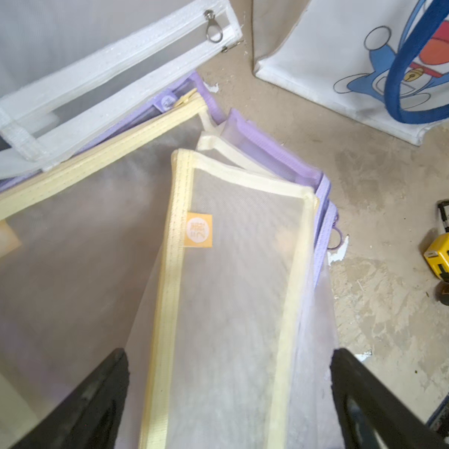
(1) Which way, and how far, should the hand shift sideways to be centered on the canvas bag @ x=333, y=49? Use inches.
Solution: 4.2 in to the right.
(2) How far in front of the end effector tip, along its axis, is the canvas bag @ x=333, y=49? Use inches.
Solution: 9.8 in.
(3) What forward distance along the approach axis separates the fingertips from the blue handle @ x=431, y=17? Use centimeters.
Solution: Roughly 18.1 cm ahead of the tips.
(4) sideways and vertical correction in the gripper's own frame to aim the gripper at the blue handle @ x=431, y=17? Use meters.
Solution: It's 0.157 m to the right and 0.133 m up in the gripper's frame.
